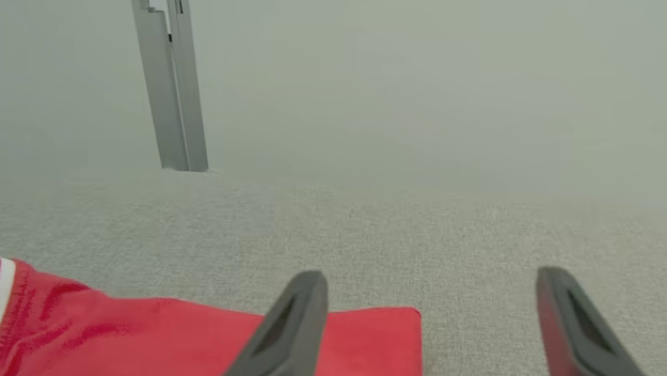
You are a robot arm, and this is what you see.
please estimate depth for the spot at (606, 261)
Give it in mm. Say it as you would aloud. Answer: three hundred ninety-one millimetres
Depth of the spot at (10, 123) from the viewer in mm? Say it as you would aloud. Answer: eight hundred seventy-eight millimetres
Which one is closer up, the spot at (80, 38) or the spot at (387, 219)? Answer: the spot at (387, 219)
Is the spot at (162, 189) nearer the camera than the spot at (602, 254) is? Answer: no
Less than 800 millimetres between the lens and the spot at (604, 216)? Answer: yes
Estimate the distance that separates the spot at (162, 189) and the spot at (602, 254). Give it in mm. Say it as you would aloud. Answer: three hundred seventy-eight millimetres
